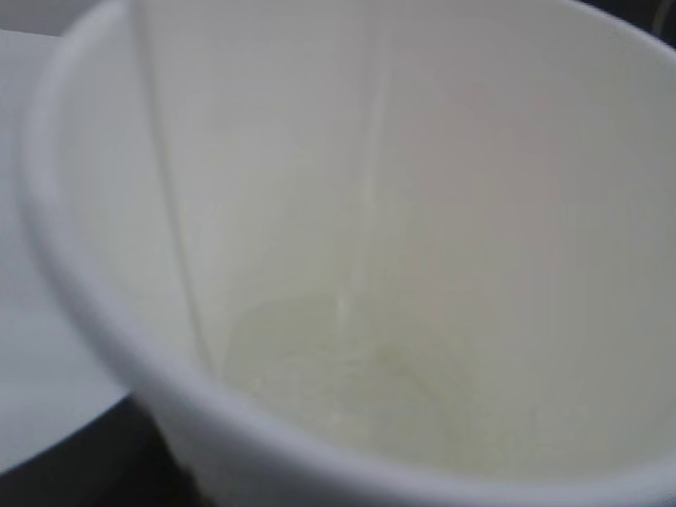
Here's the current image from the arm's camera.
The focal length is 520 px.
[request] does point 14,349 sit closer to the lens than point 2,228 does
Write 1 for yes and 0 for no.
[reply] 1
[request] Estimate the distance between the camera and point 14,392. Give it in centimeters.
[reply] 18 centimeters
[request] Tell me the distance from the camera to point 18,406. Give it in centimeters.
[reply] 18 centimeters
[request] what is distance of point 4,237 to the camera
Give it in centimeters.
[reply] 24 centimeters
[request] How far does the camera sit from point 29,378, in centimeters?
[reply] 19 centimeters
